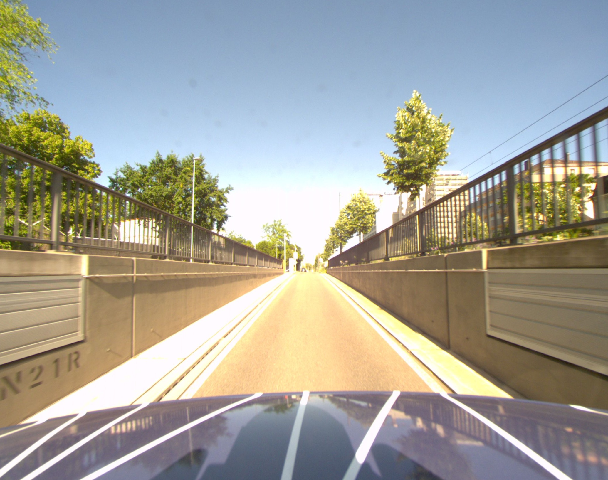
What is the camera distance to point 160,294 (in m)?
4.87

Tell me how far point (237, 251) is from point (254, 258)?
3.60m

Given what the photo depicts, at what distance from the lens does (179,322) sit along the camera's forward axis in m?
5.58

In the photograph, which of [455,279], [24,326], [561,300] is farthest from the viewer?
[455,279]

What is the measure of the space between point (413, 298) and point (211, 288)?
528 centimetres

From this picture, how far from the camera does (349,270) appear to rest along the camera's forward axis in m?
13.7

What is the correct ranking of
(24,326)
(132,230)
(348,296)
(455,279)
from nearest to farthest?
(24,326) < (455,279) < (132,230) < (348,296)

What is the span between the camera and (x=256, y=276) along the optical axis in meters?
13.9

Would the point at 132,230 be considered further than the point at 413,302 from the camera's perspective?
No

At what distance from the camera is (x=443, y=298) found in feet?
13.4

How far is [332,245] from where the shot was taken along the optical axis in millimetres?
38393

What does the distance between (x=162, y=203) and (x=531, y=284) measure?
1649 inches

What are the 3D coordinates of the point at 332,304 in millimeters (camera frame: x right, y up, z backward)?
(983, -2255, -9141)

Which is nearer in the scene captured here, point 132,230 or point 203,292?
point 132,230

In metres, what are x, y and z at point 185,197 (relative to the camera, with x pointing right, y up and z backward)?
(-15.38, 5.41, -35.22)

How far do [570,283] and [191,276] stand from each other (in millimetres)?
6342

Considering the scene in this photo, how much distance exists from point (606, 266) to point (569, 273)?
28 cm

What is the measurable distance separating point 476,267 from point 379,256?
18.1 ft

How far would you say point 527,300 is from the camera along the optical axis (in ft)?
8.26

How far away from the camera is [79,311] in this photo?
3.16 meters

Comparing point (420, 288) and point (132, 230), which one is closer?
point (132, 230)

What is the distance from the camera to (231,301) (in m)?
9.40

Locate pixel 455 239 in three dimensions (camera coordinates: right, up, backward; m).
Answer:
(2.43, 0.00, -4.28)
